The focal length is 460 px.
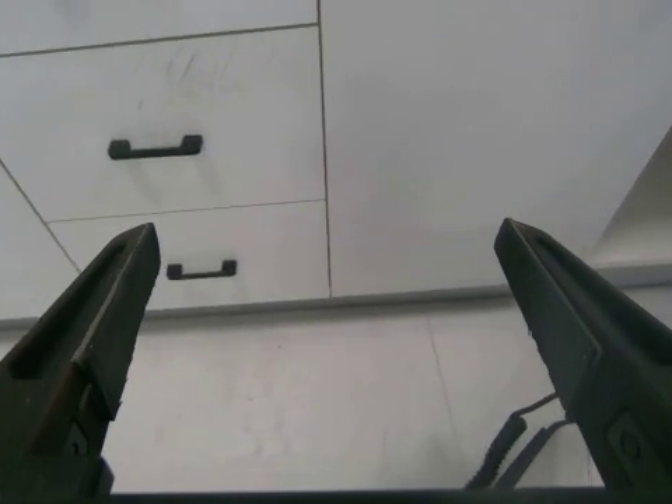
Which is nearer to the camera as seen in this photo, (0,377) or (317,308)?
(0,377)

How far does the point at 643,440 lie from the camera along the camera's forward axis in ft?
0.259

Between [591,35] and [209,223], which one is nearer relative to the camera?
[591,35]

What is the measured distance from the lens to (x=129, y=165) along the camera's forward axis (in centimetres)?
50.8

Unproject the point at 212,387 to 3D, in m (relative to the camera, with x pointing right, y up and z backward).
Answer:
(-0.210, -0.227, -0.750)

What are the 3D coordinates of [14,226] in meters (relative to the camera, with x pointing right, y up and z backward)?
(-0.418, 0.034, -0.557)

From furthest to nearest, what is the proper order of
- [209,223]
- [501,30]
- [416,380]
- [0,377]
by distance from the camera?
[416,380]
[209,223]
[501,30]
[0,377]

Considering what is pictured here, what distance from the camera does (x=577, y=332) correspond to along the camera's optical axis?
9.5 cm

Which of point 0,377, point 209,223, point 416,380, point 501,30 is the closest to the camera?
point 0,377

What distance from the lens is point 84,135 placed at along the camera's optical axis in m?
0.472

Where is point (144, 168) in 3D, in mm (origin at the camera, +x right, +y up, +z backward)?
(-223, 97, -514)

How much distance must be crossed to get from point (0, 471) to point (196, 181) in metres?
0.507

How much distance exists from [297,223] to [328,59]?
22.9 centimetres

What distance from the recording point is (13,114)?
444 mm

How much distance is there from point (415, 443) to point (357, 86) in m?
0.529

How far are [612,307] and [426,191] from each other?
50.2 cm

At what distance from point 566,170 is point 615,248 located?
0.277 metres

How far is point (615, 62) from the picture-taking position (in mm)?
477

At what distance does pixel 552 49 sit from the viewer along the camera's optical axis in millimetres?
458

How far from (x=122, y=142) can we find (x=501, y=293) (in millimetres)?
670

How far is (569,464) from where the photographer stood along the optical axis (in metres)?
0.694

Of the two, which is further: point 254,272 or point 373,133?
point 254,272

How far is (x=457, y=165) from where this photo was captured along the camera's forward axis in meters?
0.560
